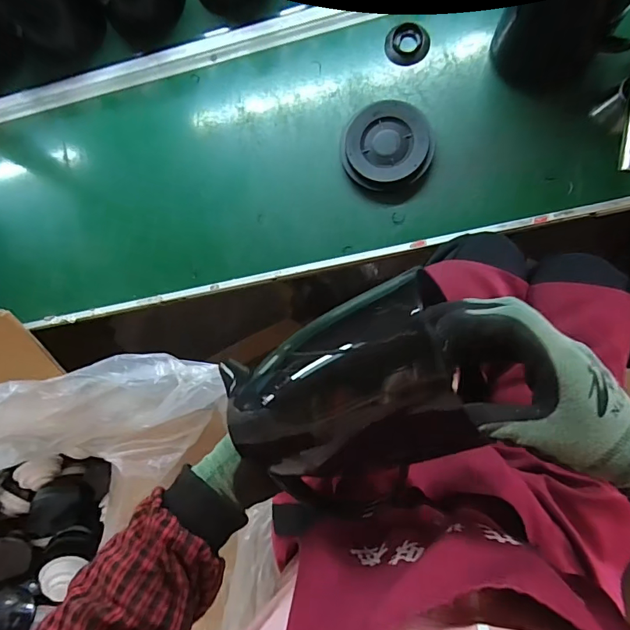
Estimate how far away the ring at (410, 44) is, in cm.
57.0
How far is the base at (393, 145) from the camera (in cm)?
57.6
